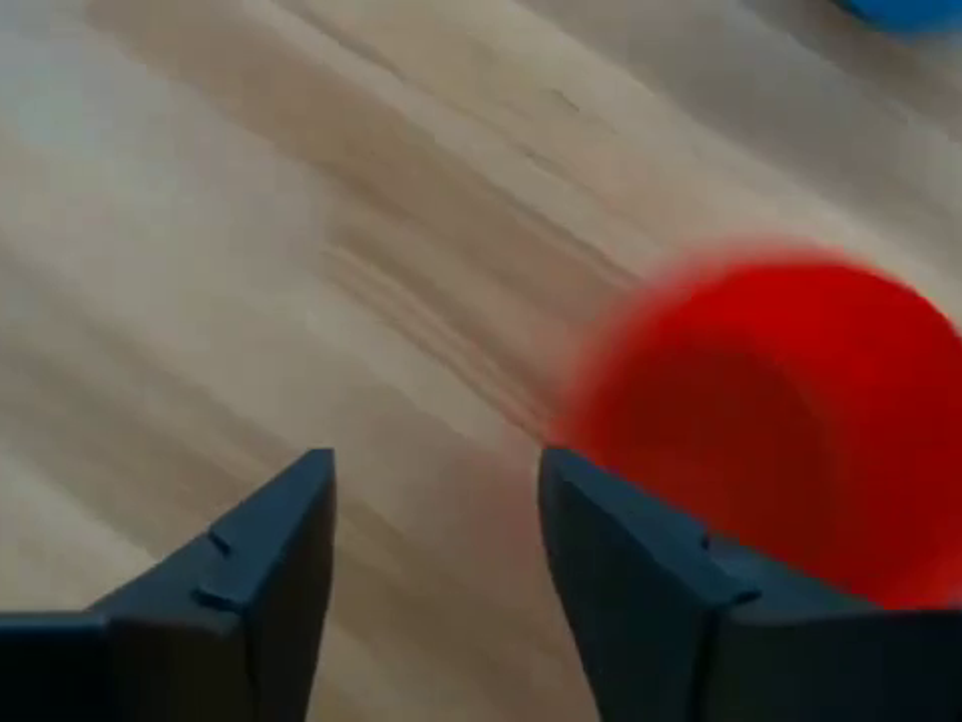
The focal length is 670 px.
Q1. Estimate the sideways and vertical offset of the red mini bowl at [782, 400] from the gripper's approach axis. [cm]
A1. The sideways and vertical offset from the gripper's axis to the red mini bowl at [782, 400] is 11.1 centimeters to the right and 2.5 centimeters down.

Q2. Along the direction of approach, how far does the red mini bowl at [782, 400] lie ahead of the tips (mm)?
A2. In the pointing direction, the distance still to close between the jaws and the red mini bowl at [782, 400] is 92 millimeters.

